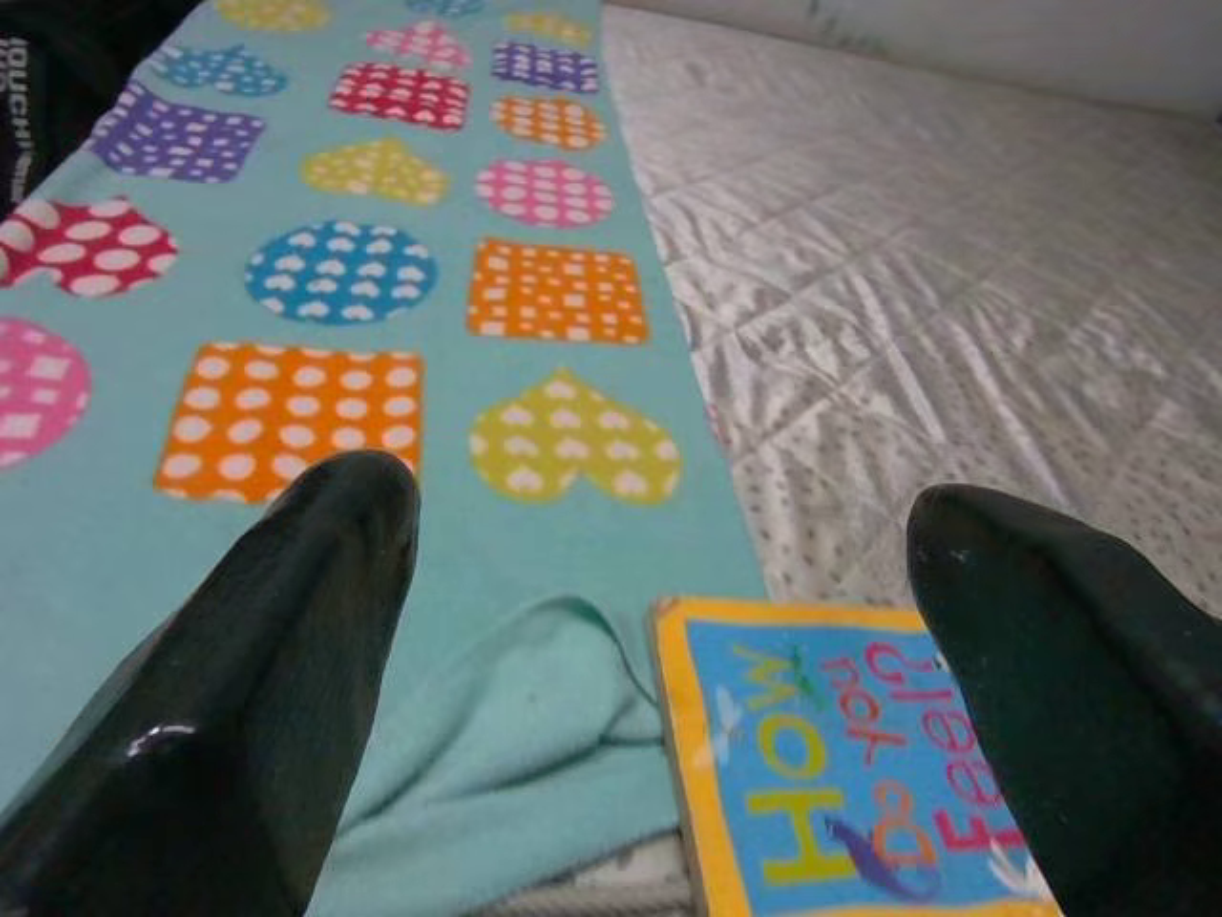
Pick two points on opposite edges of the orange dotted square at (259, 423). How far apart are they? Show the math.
Actual size ≈ 13.3 cm
Endpoints: (172, 419), (420, 433)
Size in the image = sqrt((420 - 172)^2 + (433 - 419)^2) = 248 px
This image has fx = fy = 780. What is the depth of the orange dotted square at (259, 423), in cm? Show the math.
Distance = focal length * actual size / size in the image = 780 * 13.3 / 248 = 41.8 cm
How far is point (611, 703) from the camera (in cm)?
33.4
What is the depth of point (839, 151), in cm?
95.8
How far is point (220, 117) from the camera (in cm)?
69.2
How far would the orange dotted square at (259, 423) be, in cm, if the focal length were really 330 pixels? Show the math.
Distance = focal length * actual size / size in the image = 330 * 13.3 / 248 = 17.7 cm
